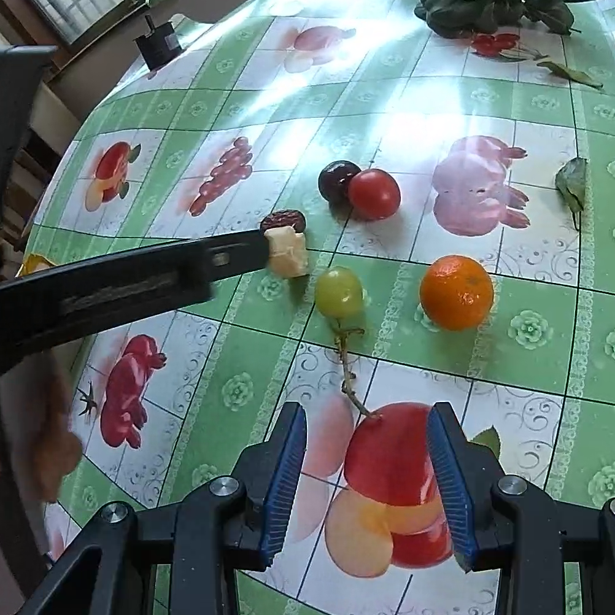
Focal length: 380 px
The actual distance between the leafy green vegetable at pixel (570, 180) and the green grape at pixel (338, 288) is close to 6in.
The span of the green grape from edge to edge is 1in.
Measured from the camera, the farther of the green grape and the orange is the green grape.
